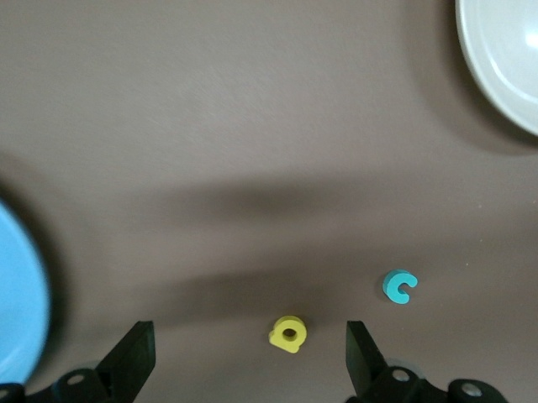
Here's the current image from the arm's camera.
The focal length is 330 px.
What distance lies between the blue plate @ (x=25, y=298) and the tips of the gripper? About 17.2cm.
